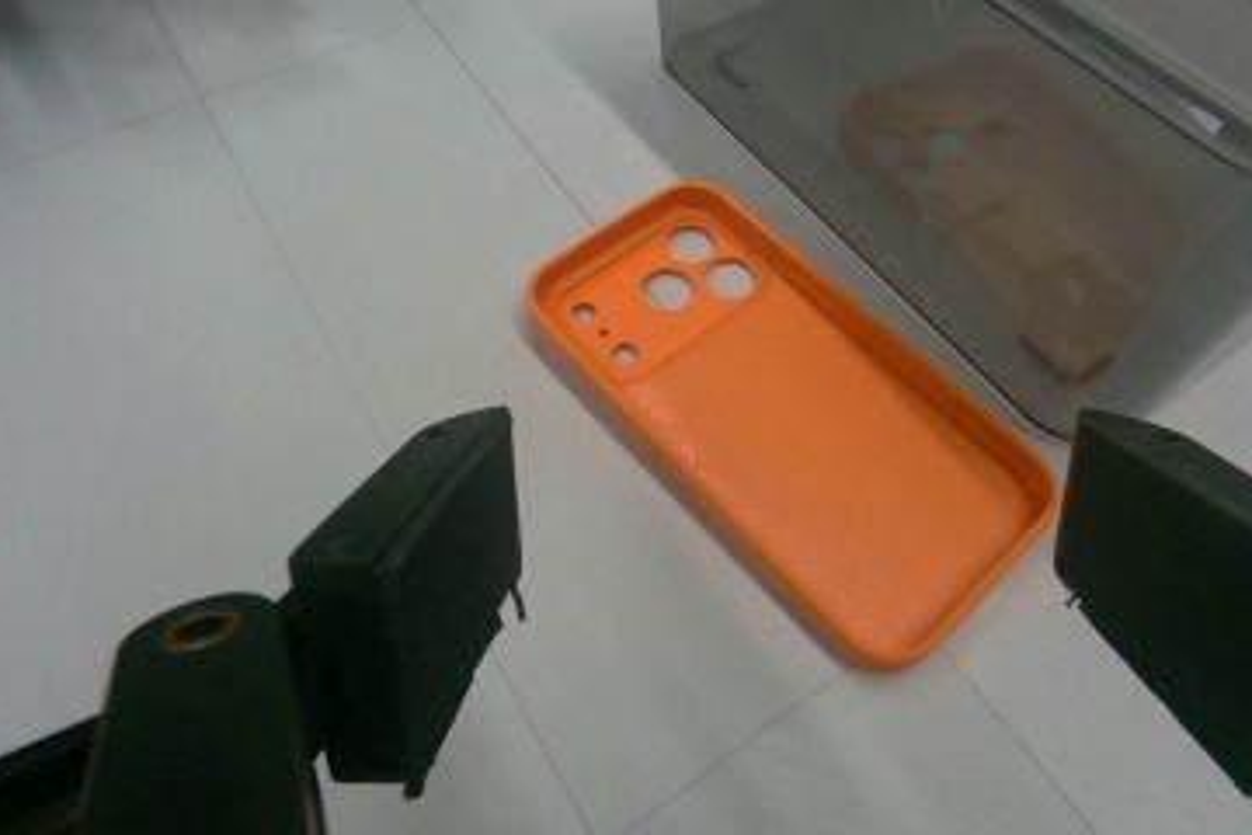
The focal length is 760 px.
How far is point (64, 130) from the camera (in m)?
0.278
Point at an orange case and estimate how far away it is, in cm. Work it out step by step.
Location: (881, 495)
Edge pixels: (609, 225), (978, 594)
Apparent size = √((978 - 609)² + (594 - 225)²) = 522 px
Actual size ≈ 15.6 cm
Depth = focal length · actual size / apparent size = 760 · 15.6 / 522 = 22.7 cm
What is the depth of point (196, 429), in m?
0.217
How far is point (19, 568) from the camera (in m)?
0.196
